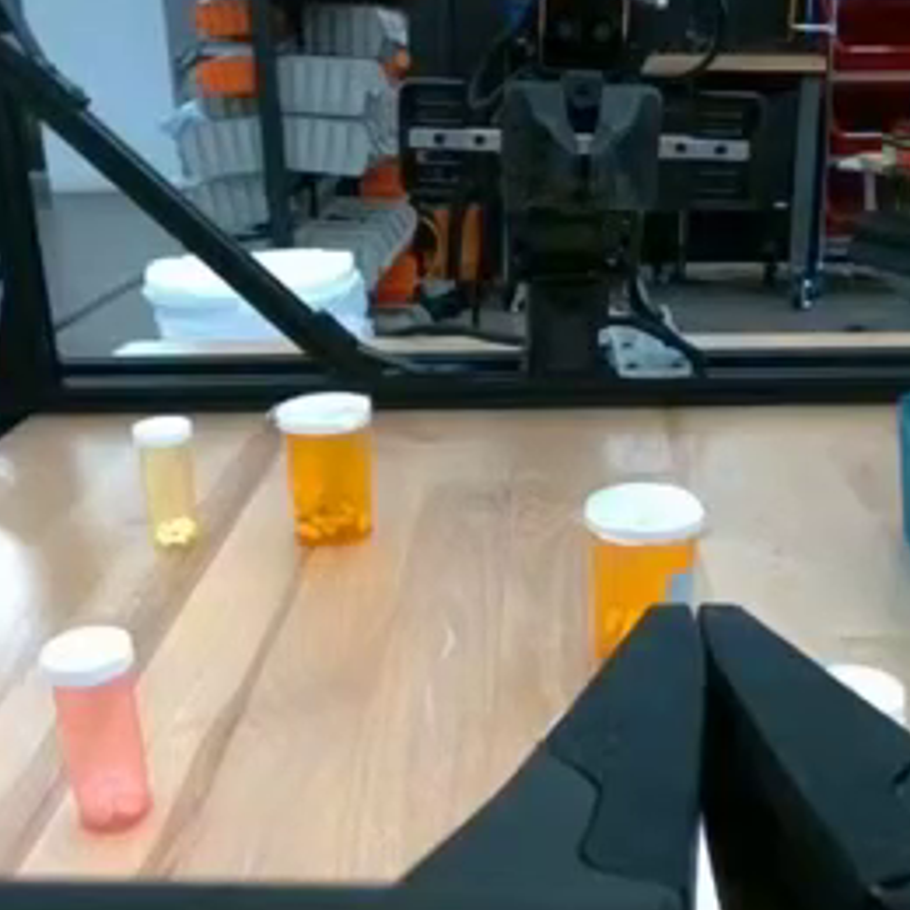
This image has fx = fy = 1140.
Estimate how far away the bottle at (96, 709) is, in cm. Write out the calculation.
True span ~ 6.5 cm
Edges: (80, 627), (120, 826)
Span in the image = sqrt((120 - 80)**2 + (826 - 627)**2) = 203 px
Depth = focal length * true span / span in the image = 1140 * 6.5 / 203 = 36.5 cm
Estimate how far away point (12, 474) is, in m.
0.656
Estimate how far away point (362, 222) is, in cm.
307.6
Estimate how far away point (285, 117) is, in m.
2.884
